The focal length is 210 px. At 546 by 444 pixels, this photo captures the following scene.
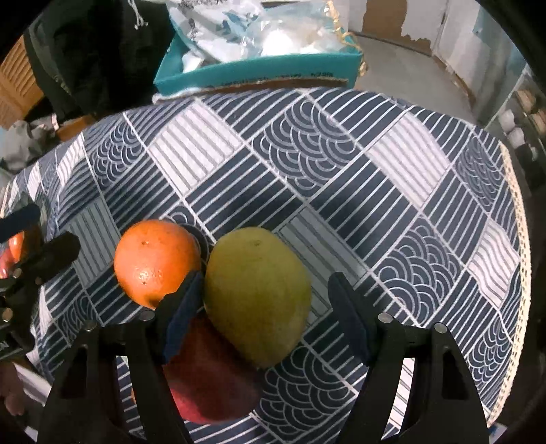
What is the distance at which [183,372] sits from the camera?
0.076 metres

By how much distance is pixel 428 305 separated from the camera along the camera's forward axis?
0.123 metres

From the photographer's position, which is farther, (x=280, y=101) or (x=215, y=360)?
(x=280, y=101)

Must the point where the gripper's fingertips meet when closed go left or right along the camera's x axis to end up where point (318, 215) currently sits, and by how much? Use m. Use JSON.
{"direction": "right", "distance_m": 0.041}

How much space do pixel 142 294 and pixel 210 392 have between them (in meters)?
0.071

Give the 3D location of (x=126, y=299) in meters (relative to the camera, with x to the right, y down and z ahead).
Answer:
(-0.125, 0.071, 0.151)

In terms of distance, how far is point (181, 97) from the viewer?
0.292 meters

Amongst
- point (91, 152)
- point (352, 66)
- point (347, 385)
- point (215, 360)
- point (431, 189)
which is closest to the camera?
point (215, 360)

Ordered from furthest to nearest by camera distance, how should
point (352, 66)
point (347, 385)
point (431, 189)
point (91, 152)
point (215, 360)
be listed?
point (352, 66) → point (91, 152) → point (431, 189) → point (347, 385) → point (215, 360)

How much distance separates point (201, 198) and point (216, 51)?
306 millimetres

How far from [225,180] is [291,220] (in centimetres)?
6.5

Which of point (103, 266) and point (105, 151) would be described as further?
point (105, 151)

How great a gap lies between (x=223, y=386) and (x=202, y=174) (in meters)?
0.160

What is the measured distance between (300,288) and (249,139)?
0.132 metres

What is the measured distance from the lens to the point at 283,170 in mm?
170

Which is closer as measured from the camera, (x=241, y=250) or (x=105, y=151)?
(x=241, y=250)

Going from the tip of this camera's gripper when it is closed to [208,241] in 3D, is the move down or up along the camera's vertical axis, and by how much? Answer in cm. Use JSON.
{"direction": "up", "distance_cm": 2.0}

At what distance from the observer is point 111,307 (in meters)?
0.148

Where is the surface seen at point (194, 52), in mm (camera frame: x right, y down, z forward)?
(-138, -335, 302)

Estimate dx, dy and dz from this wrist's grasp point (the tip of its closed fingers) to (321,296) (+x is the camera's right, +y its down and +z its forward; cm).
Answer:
(4.1, 1.9, 1.4)

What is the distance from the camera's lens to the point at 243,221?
165 millimetres

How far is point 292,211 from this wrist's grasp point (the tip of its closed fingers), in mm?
59

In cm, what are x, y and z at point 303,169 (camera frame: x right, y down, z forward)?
(3.3, -4.2, 16.8)

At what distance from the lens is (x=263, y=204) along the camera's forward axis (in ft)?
0.546

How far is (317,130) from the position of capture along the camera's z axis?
0.167 metres

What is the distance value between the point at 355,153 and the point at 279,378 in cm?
19.2

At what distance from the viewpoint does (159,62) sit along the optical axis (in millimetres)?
363
